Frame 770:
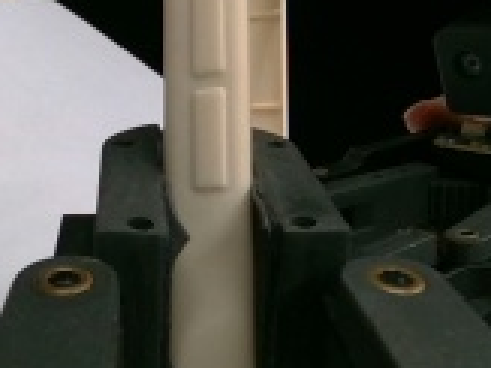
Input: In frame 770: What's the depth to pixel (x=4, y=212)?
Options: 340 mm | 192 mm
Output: 340 mm
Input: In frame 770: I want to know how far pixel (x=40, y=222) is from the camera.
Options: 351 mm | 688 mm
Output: 351 mm
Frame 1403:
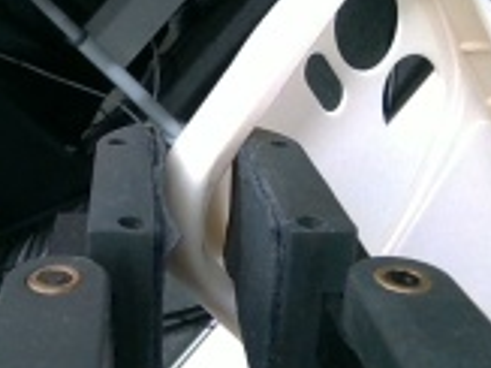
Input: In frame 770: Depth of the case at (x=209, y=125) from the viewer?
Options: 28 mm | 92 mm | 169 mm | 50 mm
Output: 92 mm
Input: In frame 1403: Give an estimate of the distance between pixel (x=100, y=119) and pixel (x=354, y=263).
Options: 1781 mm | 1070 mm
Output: 1781 mm
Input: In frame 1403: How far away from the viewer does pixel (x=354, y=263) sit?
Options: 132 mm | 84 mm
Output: 84 mm
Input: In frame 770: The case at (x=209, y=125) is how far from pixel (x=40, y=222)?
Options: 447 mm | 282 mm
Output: 282 mm
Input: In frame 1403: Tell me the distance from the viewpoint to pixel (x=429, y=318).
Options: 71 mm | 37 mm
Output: 71 mm
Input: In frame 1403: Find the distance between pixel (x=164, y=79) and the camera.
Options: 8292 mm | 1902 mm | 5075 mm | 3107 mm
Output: 1902 mm
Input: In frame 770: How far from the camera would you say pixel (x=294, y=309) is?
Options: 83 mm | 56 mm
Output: 83 mm
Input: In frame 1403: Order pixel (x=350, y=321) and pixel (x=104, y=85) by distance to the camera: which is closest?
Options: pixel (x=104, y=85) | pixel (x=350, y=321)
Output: pixel (x=350, y=321)
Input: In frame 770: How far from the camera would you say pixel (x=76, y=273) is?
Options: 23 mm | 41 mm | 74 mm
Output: 74 mm
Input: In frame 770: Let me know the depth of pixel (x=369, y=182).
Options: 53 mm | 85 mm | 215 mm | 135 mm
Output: 215 mm
